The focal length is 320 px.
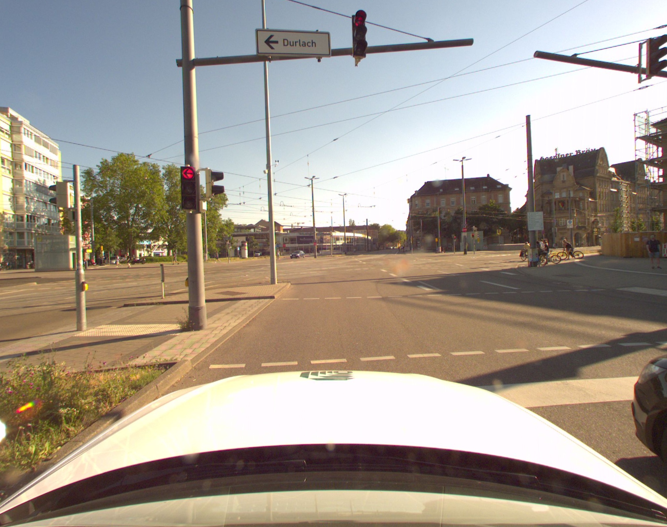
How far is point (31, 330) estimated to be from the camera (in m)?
7.00

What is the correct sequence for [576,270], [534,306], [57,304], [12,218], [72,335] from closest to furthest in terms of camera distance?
[72,335] → [534,306] → [57,304] → [576,270] → [12,218]

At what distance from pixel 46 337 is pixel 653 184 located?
39.0m

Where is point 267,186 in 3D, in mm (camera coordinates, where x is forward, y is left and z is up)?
(13515, 2840, 3284)

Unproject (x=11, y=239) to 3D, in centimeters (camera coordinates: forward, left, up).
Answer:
(4730, 4944, 361)

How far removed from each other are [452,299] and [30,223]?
217ft

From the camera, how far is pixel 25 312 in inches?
360

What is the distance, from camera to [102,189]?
195 ft

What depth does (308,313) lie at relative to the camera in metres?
7.83

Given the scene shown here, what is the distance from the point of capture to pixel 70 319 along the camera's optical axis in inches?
315

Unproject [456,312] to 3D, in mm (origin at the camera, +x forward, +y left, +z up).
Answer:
(7830, -2909, -1151)

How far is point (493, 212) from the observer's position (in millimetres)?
75993

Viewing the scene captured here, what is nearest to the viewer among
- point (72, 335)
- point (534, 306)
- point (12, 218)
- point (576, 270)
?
point (72, 335)

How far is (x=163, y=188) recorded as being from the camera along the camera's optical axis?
60.7m

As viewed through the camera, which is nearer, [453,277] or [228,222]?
[453,277]

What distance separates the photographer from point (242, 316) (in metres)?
7.46

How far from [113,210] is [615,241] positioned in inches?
2749

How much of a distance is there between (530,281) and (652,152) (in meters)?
23.2

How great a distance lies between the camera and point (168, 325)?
6.88 m

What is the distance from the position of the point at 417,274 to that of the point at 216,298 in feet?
39.8

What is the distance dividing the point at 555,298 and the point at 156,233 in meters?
64.3

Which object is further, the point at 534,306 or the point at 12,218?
the point at 12,218
